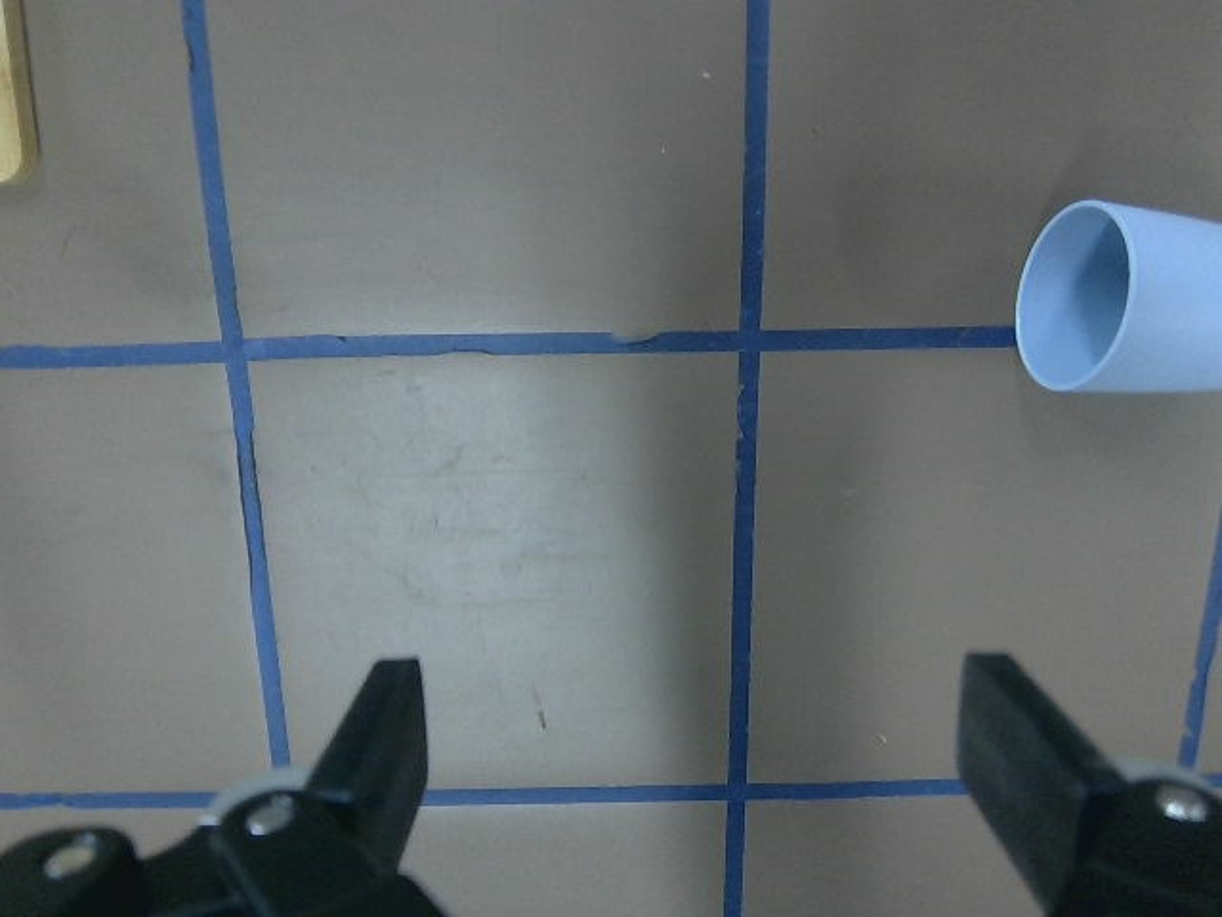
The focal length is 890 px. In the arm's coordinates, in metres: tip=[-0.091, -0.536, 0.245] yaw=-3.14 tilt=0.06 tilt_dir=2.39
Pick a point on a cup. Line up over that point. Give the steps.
Cup: pixel (1159, 291)
Where the gripper would land: (637, 399)
Gap right in the picture ≈ 0.194 m
Gap up in the picture ≈ 0.052 m
Picture right, in the arm's axes = (cos(yaw), sin(yaw)) = (cos(-3.14), sin(-3.14)) = (-1.000, -0.002)
Picture up, in the arm's axes = (-sin(yaw), cos(yaw)) = (0.002, -1.000)
Move = gap right · picture right + gap up · picture up = 0.194 · (-1.000, -0.002) + 0.052 · (0.002, -1.000) = (-0.194, -0.052) m
New position = tip + move = (-0.091, -0.536) + (-0.194, -0.052) = (-0.285, -0.588) m
Length of the move = √((-0.194)² + (-0.052)²) = 0.201 m
Lined up already (within 0.02 m)? 0.201 ≥ 0.02, so no
